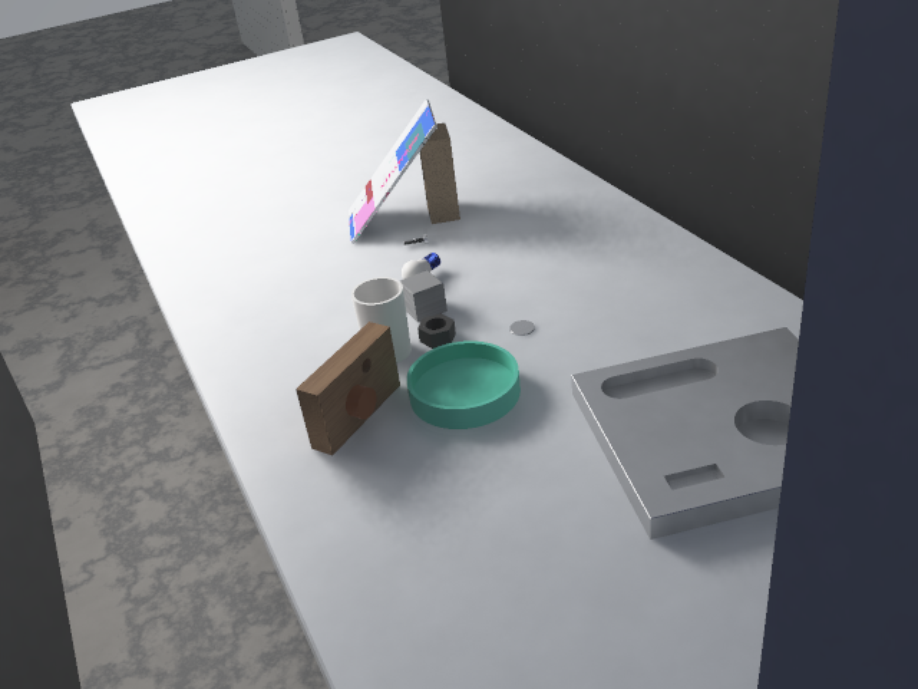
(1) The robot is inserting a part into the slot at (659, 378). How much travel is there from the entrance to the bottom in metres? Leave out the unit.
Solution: 0.011
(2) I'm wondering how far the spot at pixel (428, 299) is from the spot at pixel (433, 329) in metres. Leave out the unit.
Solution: 0.033
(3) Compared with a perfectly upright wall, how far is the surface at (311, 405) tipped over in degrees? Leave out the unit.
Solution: 0
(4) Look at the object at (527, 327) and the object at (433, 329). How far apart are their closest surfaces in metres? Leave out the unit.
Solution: 0.053
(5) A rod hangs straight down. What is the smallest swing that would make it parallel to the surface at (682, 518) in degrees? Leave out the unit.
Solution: 1
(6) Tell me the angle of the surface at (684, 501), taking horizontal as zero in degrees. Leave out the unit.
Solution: 1
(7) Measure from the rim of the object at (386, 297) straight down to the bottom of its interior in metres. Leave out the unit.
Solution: 0.065
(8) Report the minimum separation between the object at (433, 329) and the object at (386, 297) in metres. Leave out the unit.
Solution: 0.010
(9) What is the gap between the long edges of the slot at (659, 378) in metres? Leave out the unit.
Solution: 0.032
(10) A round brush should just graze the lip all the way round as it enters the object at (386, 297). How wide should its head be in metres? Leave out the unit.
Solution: 0.044
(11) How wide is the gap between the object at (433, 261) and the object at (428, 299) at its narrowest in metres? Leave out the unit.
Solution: 0.023
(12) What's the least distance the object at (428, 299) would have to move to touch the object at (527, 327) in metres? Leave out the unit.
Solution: 0.074
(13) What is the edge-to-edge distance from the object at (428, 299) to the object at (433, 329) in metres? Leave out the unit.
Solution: 0.019
